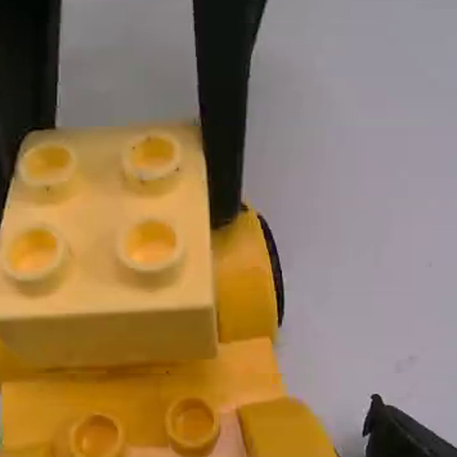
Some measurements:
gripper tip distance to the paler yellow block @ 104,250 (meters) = 0.042
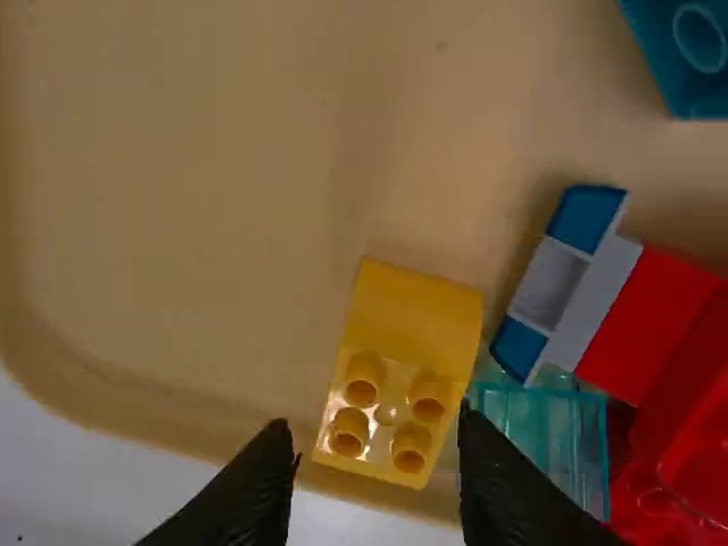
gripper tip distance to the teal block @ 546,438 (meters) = 0.049
